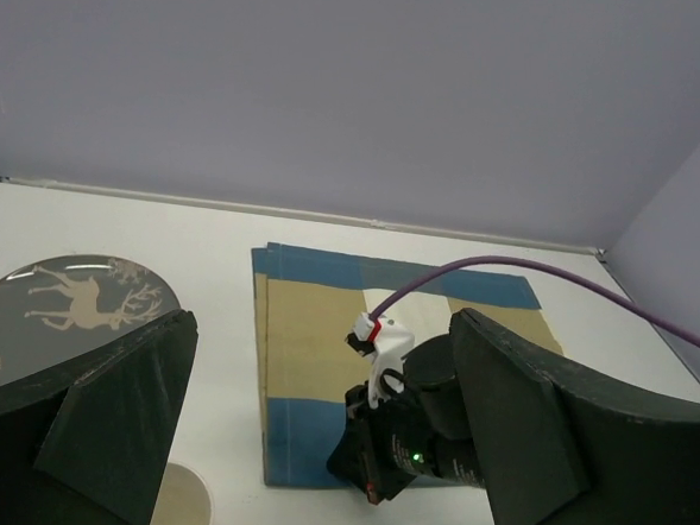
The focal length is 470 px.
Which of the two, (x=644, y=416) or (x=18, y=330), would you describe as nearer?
(x=644, y=416)

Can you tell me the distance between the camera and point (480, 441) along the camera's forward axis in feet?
0.409

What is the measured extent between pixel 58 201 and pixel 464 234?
0.695 metres

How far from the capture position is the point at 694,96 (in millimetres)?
801

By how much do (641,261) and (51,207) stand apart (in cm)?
107.9

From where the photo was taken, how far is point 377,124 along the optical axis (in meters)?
0.742

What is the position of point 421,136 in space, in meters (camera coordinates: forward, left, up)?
(0.771, -0.117, 0.209)

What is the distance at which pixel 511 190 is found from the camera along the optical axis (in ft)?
2.892

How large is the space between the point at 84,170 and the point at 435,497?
2.220ft

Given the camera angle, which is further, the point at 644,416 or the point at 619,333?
the point at 619,333

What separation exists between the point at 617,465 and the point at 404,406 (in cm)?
33.8

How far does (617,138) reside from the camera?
0.837m

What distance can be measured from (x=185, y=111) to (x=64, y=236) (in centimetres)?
24.4

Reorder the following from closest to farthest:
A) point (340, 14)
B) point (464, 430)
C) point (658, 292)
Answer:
1. point (464, 430)
2. point (340, 14)
3. point (658, 292)

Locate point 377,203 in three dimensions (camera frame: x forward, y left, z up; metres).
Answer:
(0.852, -0.050, 0.107)

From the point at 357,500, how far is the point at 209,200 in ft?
1.739

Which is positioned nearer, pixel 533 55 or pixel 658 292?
pixel 533 55

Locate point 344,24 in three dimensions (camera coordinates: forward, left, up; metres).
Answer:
(0.631, 0.008, 0.324)

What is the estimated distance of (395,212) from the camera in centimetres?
87.2

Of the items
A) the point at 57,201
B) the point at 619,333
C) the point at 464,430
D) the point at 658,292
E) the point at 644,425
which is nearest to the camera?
the point at 644,425

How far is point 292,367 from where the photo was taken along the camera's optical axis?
56.5 centimetres

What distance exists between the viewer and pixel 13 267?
557mm

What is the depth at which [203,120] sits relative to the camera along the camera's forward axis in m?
0.691
